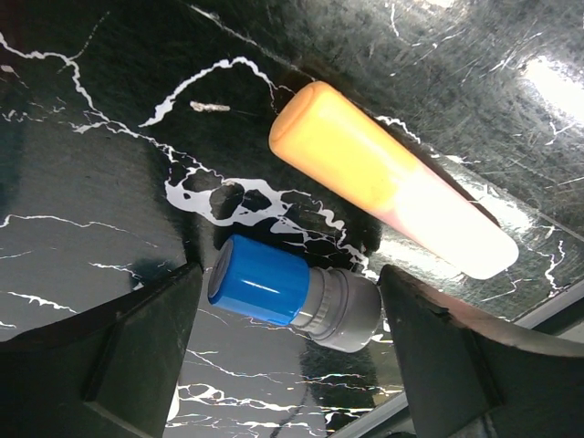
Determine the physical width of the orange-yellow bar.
Maybe 22 mm.

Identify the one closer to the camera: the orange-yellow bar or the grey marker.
The orange-yellow bar.

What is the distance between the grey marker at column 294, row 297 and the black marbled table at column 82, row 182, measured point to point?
Best guess: 82 mm.

